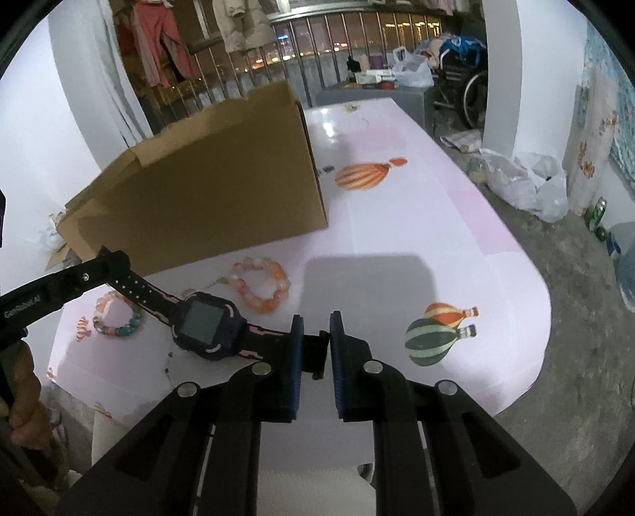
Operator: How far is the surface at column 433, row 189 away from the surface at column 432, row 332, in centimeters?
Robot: 15.5 cm
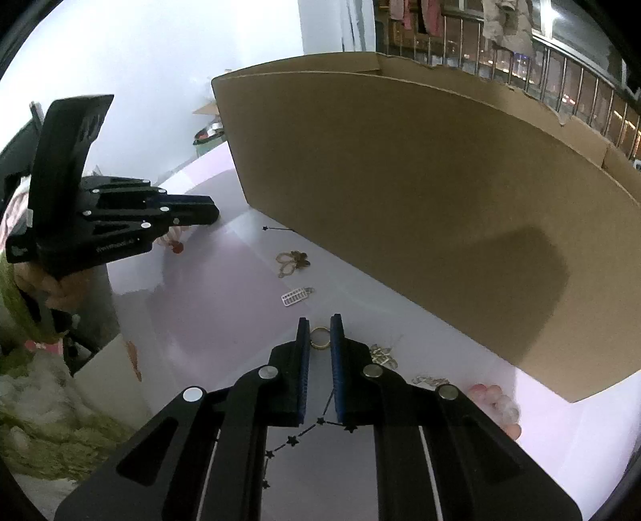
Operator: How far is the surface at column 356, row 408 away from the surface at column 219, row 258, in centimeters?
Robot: 14.7 cm
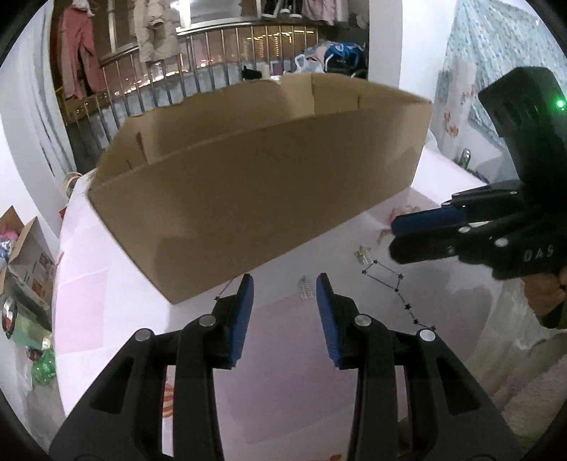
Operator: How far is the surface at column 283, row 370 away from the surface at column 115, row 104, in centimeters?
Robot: 240.7 cm
